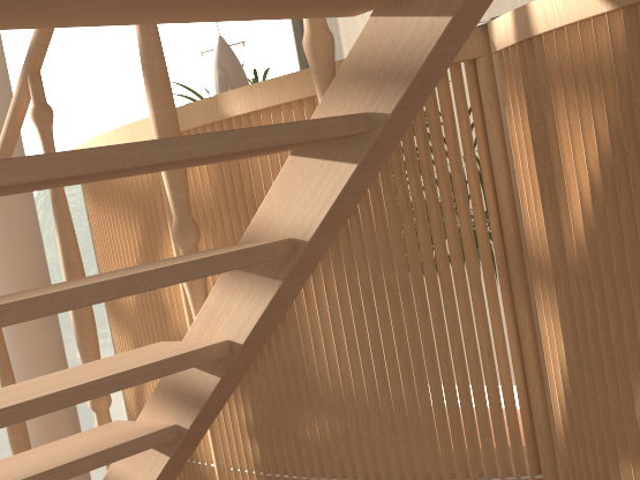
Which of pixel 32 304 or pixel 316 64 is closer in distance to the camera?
pixel 32 304

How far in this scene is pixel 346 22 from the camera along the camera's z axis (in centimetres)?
627

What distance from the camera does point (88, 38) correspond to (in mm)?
5360

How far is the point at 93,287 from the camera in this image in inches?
55.9

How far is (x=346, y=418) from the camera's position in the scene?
1.96 metres

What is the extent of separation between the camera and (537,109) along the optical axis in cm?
164

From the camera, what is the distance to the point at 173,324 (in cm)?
228

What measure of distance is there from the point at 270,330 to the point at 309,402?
22 centimetres

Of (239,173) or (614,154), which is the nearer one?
(614,154)

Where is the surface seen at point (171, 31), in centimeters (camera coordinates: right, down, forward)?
(-84, -117, 576)

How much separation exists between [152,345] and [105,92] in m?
3.67

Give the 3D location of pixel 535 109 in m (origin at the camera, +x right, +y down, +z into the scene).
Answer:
(0.33, -0.20, 1.64)

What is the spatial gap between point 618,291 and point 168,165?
2.23 ft

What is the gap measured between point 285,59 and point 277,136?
16.7 feet

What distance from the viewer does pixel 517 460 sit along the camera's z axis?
5.98ft

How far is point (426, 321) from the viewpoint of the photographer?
6.08 ft

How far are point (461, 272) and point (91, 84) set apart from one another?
12.8 ft

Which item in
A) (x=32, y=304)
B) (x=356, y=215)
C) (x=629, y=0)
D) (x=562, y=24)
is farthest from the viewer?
(x=356, y=215)

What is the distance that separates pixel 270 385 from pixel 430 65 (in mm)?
830

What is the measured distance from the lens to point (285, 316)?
2.01 metres

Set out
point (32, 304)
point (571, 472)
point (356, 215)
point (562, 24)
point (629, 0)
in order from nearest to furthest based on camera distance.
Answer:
point (32, 304) → point (629, 0) → point (562, 24) → point (571, 472) → point (356, 215)

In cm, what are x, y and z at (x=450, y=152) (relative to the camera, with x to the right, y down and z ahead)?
(22, -15, 180)

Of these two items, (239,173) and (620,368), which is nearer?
(620,368)
